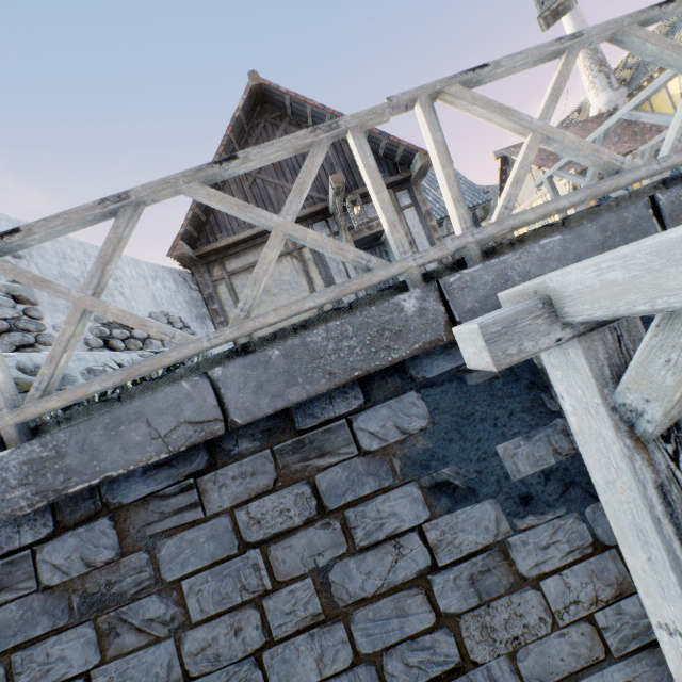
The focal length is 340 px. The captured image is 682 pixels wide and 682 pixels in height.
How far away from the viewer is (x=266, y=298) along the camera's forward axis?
8.08m

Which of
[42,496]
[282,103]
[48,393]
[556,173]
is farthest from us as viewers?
[282,103]

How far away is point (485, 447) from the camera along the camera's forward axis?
2.08 meters

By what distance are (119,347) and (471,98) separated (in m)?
5.45

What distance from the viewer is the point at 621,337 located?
1.28 m

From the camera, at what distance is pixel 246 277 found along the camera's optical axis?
8.07 metres

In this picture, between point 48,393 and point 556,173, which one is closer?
point 48,393

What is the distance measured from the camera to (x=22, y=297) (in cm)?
405

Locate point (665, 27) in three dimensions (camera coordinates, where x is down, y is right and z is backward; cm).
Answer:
(-1454, 1503, -1580)

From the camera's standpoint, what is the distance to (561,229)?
87.7 inches

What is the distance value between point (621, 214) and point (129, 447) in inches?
126

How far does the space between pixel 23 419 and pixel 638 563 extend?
3.13m

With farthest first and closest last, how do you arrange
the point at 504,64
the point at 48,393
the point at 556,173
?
the point at 556,173 → the point at 504,64 → the point at 48,393

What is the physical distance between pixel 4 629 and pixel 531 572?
300 cm

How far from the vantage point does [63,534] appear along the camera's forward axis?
2023mm

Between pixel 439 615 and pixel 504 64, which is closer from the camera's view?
pixel 439 615

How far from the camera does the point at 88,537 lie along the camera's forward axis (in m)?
2.02

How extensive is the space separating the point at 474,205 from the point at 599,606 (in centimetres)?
1344

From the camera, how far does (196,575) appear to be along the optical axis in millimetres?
1967

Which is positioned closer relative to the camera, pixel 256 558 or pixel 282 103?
pixel 256 558

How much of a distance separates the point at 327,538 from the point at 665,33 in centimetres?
2524

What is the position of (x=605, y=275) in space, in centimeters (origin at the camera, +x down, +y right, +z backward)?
(-20, 79, -102)

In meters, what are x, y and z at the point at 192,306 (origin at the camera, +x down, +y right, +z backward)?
(-0.80, -3.42, -7.85)
